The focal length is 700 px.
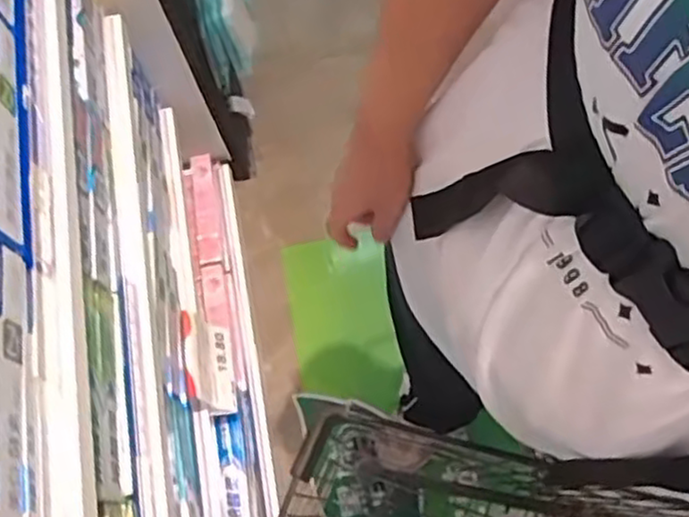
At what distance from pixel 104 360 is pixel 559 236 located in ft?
1.84

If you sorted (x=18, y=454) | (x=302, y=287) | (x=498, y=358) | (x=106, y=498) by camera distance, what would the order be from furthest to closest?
(x=302, y=287)
(x=106, y=498)
(x=18, y=454)
(x=498, y=358)

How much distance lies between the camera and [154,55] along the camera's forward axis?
46.53 inches

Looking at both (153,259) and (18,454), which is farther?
(153,259)

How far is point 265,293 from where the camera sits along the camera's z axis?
1.51 m

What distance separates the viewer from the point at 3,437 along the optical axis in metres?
0.51

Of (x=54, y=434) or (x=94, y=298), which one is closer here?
(x=54, y=434)

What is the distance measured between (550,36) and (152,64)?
0.94 metres

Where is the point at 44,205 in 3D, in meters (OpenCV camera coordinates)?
(-0.279, -0.049, 0.661)

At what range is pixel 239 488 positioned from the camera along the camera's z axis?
112.7 centimetres

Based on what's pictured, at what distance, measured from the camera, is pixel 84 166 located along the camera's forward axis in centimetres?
79.8

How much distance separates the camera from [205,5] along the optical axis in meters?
1.13

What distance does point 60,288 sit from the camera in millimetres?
663

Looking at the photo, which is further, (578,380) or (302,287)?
(302,287)

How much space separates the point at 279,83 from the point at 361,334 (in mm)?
618

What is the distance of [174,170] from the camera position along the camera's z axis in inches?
49.29

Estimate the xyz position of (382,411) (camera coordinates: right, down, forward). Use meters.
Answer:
(0.078, 0.309, 1.426)

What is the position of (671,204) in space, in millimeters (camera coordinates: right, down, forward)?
(135, -22, 286)

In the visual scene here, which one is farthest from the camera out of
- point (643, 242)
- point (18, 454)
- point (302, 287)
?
point (302, 287)

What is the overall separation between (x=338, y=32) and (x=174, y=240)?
30.12 inches

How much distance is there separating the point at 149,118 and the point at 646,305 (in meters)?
1.01

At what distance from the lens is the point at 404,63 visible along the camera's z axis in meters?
0.52

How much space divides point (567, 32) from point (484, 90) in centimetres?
10.6
